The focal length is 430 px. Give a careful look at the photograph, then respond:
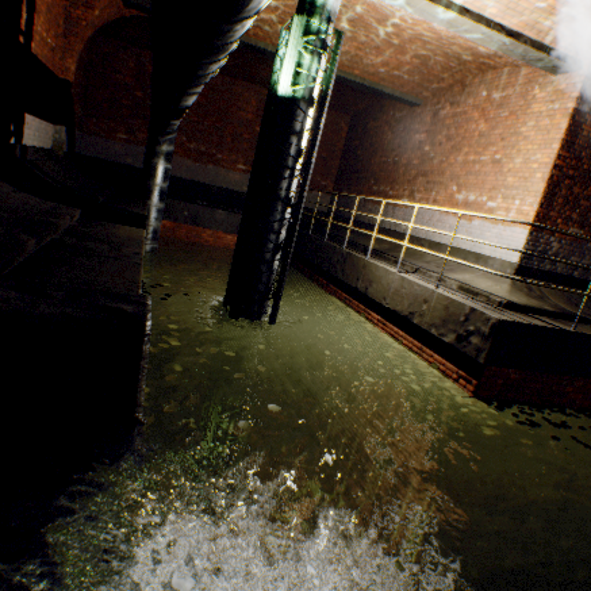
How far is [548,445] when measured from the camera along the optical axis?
705 centimetres

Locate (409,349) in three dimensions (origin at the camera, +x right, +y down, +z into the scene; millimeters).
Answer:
(2007, 957, 7761)

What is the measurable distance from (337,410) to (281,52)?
720cm

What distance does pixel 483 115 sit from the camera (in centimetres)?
1018

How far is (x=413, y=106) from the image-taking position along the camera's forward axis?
12.9 meters

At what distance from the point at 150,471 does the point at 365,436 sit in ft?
14.0

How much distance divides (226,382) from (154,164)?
5955 mm

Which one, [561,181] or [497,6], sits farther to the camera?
[561,181]

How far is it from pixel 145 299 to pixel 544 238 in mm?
8840

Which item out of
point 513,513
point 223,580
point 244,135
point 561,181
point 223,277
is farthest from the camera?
point 244,135

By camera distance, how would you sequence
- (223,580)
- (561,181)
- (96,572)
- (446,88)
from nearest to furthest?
(96,572)
(223,580)
(561,181)
(446,88)

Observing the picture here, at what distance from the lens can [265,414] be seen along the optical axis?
456 inches

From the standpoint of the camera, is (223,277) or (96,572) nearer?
(96,572)

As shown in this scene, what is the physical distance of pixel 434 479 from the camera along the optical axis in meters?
6.69

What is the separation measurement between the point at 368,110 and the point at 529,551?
13.8 meters

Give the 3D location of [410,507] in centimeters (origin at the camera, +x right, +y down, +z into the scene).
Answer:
(186, 345, 710)

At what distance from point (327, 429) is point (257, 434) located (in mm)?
1866

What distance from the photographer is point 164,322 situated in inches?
578

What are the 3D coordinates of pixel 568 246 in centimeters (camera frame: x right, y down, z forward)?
(555, -100, 900)

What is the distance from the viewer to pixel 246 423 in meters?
4.03

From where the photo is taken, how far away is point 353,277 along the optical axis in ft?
32.6

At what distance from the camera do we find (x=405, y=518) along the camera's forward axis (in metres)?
7.18

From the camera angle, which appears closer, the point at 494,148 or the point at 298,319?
the point at 494,148
